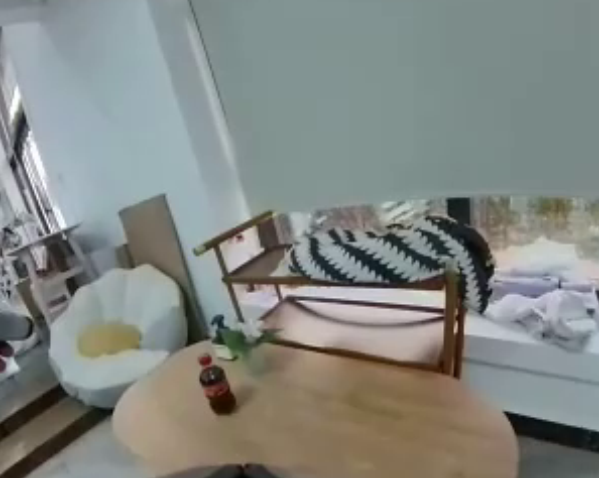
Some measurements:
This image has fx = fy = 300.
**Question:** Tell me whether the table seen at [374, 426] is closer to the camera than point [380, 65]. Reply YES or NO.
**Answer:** YES

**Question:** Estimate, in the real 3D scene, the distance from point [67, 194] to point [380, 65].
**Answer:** 2.716 metres

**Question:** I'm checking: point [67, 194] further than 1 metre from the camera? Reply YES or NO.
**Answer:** YES

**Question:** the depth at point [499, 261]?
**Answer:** 1.107 metres

